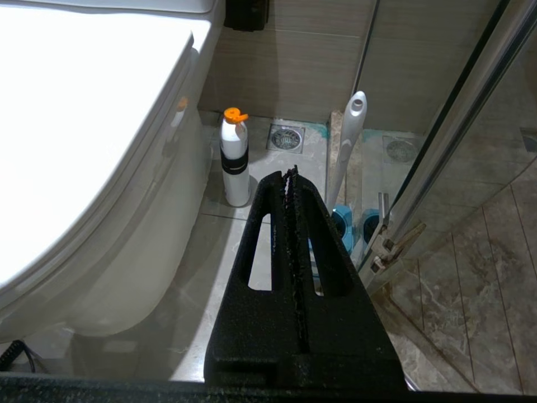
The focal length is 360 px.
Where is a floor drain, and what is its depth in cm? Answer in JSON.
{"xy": [286, 135], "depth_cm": 96.7}
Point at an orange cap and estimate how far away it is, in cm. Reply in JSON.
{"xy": [234, 118], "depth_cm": 64.1}
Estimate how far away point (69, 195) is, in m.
0.35
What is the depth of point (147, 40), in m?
0.49
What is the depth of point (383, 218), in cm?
44.0
